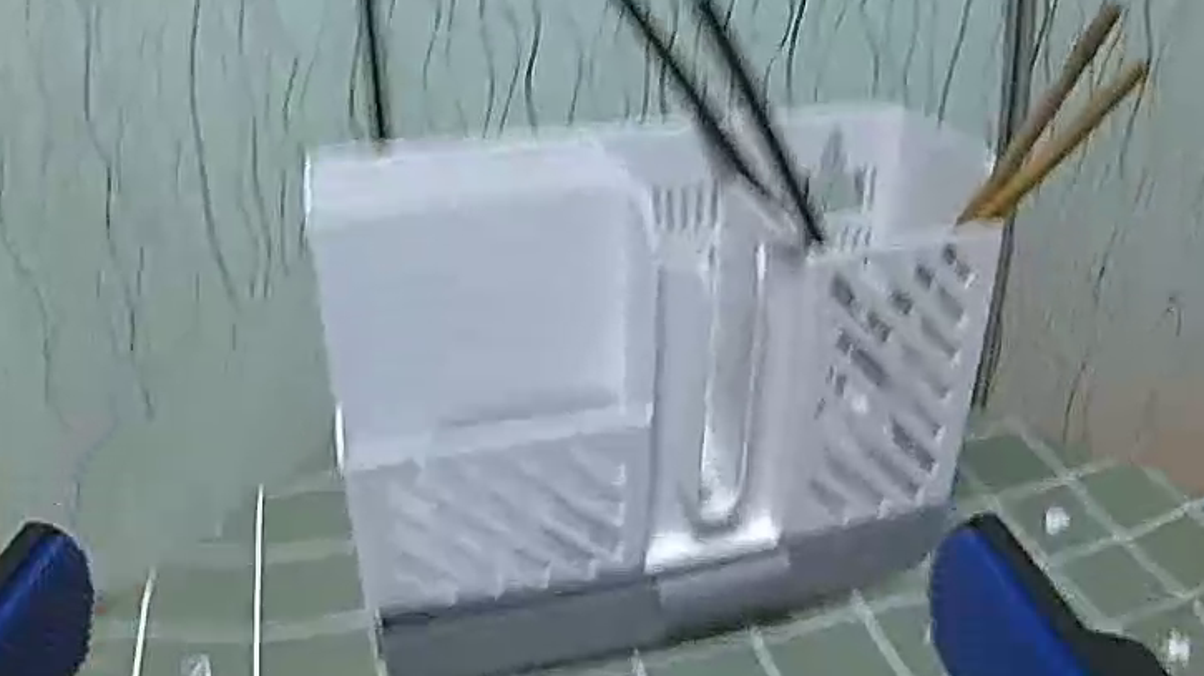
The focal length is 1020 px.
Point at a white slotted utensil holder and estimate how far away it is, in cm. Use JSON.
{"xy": [620, 417], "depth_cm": 33.3}
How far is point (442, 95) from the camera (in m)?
0.689
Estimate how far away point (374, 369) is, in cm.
33.1
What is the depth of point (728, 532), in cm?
36.6
